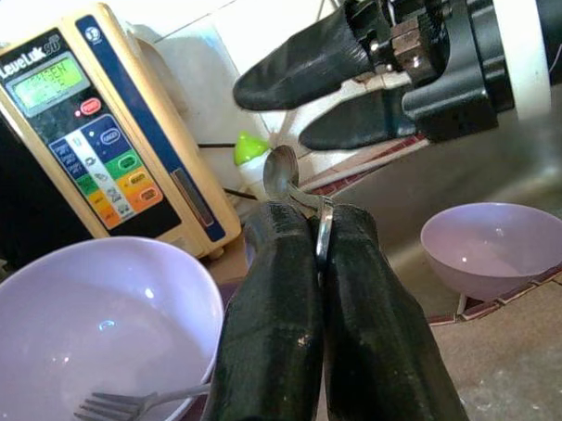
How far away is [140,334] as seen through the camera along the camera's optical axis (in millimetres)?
253

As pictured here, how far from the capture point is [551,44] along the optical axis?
0.112 meters

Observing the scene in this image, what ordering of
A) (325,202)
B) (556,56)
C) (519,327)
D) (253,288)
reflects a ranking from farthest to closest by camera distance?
1. (519,327)
2. (556,56)
3. (325,202)
4. (253,288)

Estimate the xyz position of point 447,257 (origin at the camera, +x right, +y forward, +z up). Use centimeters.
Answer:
(18.1, 40.4, -5.1)

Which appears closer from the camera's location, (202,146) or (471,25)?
(471,25)

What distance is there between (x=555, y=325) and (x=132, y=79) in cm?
37.6

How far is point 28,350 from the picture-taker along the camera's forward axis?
22.8 centimetres

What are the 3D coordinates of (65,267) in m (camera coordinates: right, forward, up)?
(-0.151, 0.262, -0.040)

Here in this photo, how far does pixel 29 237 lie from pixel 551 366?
0.424 m

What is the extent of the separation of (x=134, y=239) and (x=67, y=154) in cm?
15.2

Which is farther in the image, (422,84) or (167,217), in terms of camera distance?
(167,217)

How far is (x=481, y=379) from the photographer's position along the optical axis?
0.511 feet

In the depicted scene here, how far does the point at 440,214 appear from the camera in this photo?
443 mm

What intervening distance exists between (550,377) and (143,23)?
1.809 ft

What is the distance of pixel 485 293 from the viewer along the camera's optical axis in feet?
1.159

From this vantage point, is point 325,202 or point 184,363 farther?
point 184,363

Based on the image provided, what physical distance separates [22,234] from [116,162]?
4.59 inches

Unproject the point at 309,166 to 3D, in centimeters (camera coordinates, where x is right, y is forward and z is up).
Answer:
(4.2, 55.9, 6.5)

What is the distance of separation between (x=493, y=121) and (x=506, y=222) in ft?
1.126

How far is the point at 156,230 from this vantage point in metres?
0.387

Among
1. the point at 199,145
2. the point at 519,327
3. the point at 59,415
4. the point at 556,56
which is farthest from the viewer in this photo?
the point at 199,145

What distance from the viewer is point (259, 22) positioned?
519 millimetres

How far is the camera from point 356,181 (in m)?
0.491
